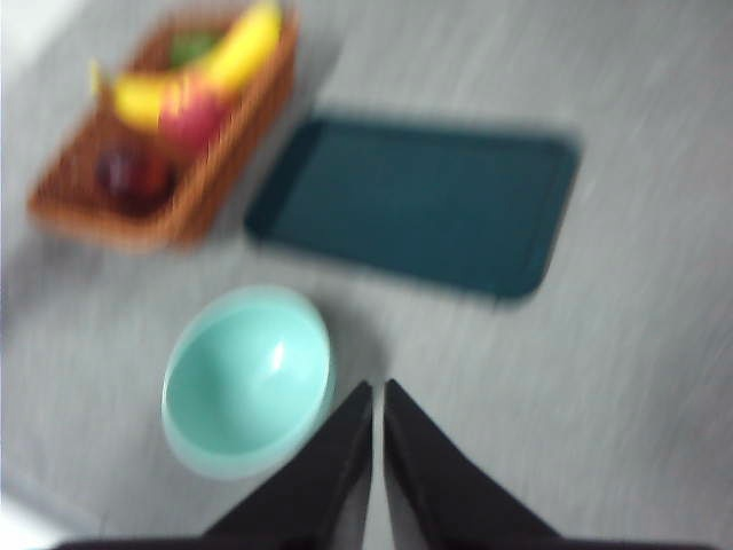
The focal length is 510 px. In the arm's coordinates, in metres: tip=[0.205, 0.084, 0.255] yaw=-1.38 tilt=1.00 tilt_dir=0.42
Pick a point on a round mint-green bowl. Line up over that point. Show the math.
Round mint-green bowl: pixel (247, 386)
Going straight down, the gripper lands at: (500, 532)
Offset right in the picture ~ -0.175 m
Offset up in the picture ~ 0.102 m
Picture right, in the arm's axes = (cos(yaw), sin(yaw)) = (cos(-1.38), sin(-1.38)) = (0.190, -0.982)
Picture up, in the arm's axes = (-sin(yaw), cos(yaw)) = (0.982, 0.190)
Move = offset right * picture right + offset up * picture up = -0.175 * (0.190, -0.982) + 0.102 * (0.982, 0.190) = (0.067, 0.191) m
Goal = tip + move = (0.205, 0.084) + (0.067, 0.191) = (0.272, 0.275) m
Length of the move = sqrt(0.067**2 + 0.191**2) = 0.202 m
Lined up before the move (within 0.02 m)? 0.202 >= 0.02, so no
